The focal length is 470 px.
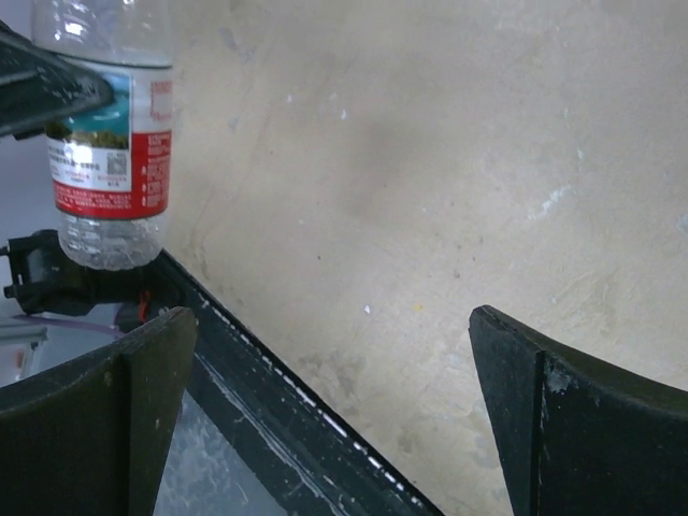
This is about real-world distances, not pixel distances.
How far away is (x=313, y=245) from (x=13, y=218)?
0.59m

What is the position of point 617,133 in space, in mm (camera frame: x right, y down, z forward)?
(157, -71, 268)

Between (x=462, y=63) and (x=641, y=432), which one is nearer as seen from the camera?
(x=641, y=432)

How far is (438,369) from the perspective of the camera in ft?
1.11

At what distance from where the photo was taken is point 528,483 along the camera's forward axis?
0.11 meters

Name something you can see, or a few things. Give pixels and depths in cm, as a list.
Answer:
- held bottle [108,140]: 25.4 cm

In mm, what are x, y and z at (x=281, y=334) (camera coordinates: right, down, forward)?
(-60, 74, 444)

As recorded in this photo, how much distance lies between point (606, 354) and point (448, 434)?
0.403 feet

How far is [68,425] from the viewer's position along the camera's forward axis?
0.255 ft

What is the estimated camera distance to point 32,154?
711 millimetres

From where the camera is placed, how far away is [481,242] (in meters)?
0.32

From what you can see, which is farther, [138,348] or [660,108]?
[660,108]

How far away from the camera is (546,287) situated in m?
0.29

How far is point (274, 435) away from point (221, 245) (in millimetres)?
205

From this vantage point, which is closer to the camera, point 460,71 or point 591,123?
point 591,123

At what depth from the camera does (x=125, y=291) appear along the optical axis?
56.6cm

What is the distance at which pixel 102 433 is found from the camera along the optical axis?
89 millimetres

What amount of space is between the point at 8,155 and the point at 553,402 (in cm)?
83.0
